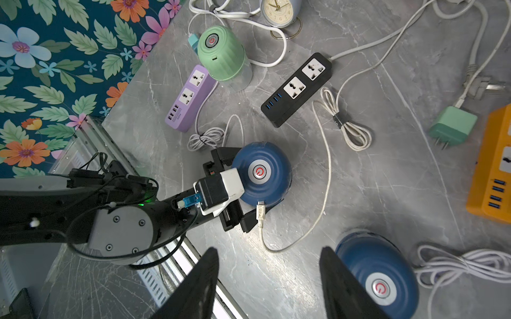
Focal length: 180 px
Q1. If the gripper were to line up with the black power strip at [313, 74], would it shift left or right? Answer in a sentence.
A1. Relative to my fingers, the black power strip at [313, 74] is on my right.

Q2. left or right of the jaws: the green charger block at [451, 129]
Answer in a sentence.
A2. The green charger block at [451, 129] lies to the gripper's right.

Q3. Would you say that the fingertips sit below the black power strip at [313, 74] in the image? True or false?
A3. True.

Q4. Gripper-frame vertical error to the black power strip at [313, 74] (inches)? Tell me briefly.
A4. The gripper should go 2.5 in up.

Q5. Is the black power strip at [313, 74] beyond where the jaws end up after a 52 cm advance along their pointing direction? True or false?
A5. False

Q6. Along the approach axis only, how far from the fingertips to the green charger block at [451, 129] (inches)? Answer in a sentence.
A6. Measured along the approach axis, the fingertips are short of the green charger block at [451, 129] by 8.0 in.

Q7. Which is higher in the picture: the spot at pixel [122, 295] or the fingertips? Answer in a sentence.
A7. In the picture, the fingertips appear higher than the spot at pixel [122, 295].

